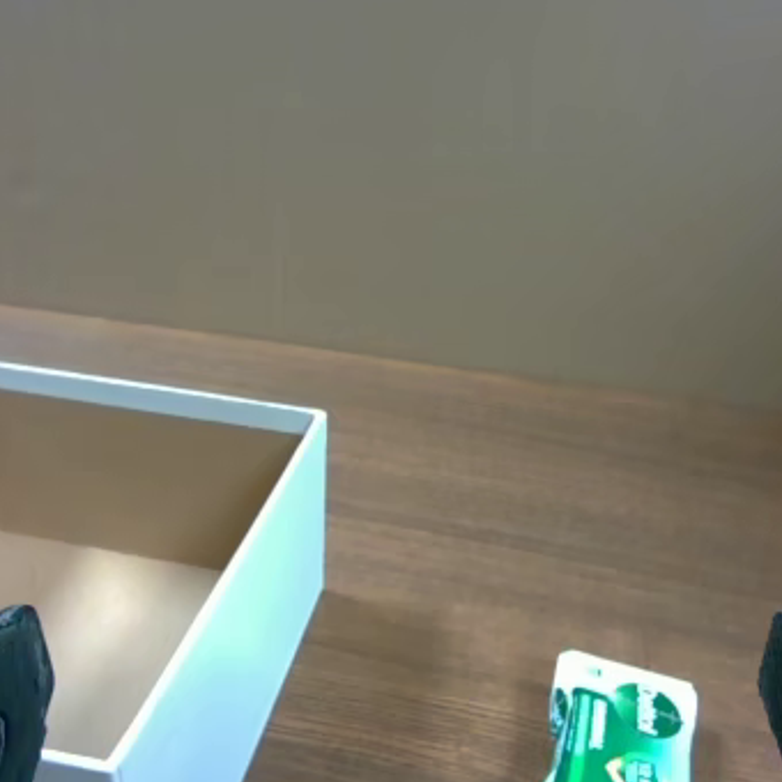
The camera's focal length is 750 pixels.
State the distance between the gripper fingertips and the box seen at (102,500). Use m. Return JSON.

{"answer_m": 0.329}

